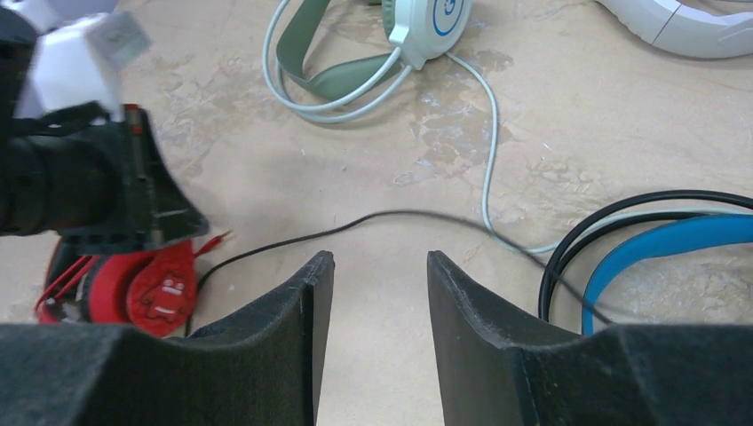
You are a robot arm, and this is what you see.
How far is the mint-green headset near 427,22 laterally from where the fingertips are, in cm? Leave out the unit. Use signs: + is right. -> 4.0
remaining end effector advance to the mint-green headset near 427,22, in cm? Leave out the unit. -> 26.0
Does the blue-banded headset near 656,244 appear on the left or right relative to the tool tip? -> right
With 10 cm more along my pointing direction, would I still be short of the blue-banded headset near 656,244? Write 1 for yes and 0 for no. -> 0
